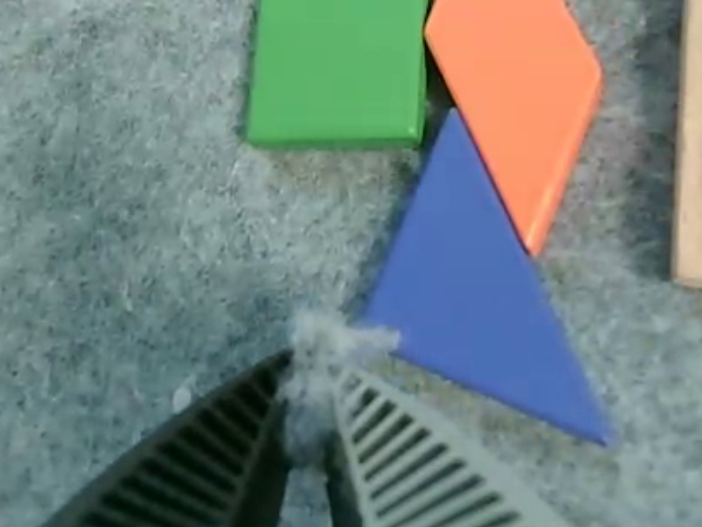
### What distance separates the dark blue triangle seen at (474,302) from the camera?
I'd estimate 139 mm.

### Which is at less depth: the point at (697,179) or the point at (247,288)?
It looks like the point at (697,179) is nearer.

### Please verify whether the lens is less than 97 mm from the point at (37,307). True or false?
False

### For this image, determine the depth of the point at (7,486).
About 174 mm.

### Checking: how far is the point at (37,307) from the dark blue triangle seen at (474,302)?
Just about 103 mm.

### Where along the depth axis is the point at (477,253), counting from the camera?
Roughly 140 mm from the viewpoint.

